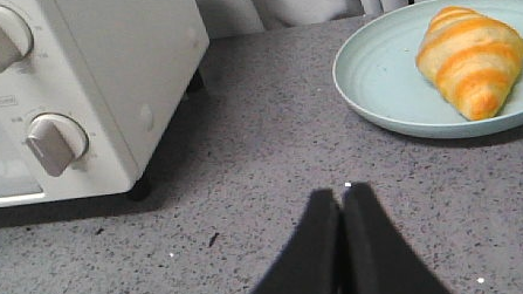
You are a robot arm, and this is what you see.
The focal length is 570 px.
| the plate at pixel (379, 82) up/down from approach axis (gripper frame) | 10.5 centimetres down |
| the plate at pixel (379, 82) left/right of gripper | right |
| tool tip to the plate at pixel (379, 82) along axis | 34.8 centimetres |
